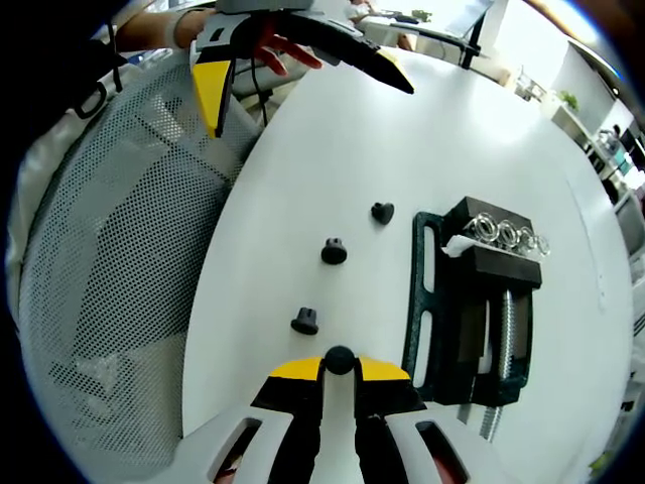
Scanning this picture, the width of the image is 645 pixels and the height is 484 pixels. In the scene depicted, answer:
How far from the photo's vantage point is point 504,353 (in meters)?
0.098

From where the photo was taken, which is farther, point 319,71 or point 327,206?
point 319,71

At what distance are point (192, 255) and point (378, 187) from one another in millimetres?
203

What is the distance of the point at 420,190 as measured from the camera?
188 millimetres

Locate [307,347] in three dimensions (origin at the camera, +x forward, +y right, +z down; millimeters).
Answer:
(142, -17, 66)

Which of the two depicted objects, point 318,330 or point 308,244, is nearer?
point 318,330

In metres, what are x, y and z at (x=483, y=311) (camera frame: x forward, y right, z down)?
(0.122, 0.108, 0.040)

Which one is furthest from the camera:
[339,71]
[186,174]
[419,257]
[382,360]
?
[339,71]

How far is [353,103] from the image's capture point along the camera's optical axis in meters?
0.243

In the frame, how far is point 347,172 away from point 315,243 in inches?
3.10

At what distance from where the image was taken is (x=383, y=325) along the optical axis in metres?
0.147

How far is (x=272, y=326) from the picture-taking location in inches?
5.80

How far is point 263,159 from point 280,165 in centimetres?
2.4

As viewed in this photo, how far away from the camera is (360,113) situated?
0.232 metres

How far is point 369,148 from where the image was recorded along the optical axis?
0.680 feet

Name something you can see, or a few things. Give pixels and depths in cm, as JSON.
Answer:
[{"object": "rubber stopper", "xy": [340, 359], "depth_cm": 11.7}]

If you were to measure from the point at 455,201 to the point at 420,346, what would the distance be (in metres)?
0.142

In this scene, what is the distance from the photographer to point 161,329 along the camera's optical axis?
0.152 meters
